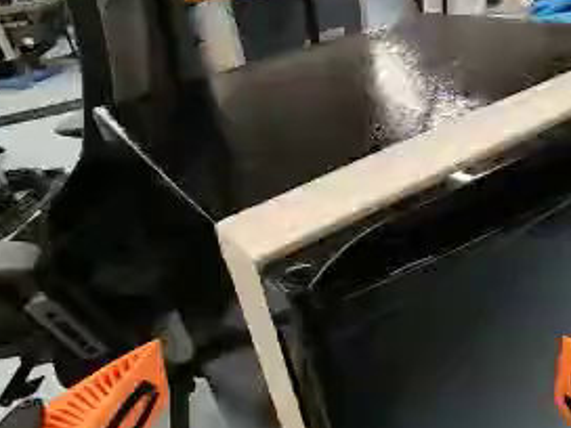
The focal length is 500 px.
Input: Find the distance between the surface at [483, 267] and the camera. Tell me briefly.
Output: 0.26 m from the camera.
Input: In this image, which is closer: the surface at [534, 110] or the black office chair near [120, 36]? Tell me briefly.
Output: The surface at [534, 110] is closer to the camera.
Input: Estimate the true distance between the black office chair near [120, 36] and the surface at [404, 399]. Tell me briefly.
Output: roughly 0.60 m
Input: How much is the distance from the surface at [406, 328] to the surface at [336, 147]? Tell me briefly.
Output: Best guess: 0.13 m.
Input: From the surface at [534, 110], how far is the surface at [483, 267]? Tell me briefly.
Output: Approximately 0.12 m.
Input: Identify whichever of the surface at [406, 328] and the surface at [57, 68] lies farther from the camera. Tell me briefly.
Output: The surface at [57, 68], by depth.
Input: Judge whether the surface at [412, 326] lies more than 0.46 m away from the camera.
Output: no
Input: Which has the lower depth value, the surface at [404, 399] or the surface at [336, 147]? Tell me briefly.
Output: Closer: the surface at [404, 399]
